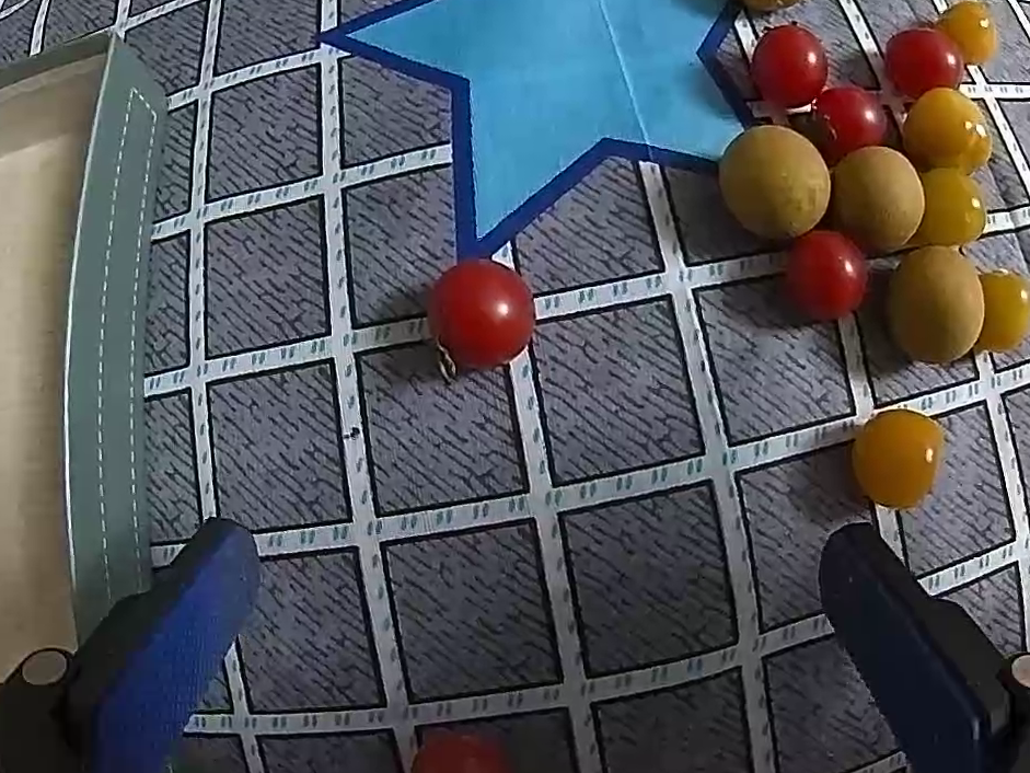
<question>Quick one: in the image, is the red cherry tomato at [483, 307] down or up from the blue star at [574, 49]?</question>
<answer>down</answer>
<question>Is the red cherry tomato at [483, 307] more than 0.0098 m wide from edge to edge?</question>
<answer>yes</answer>
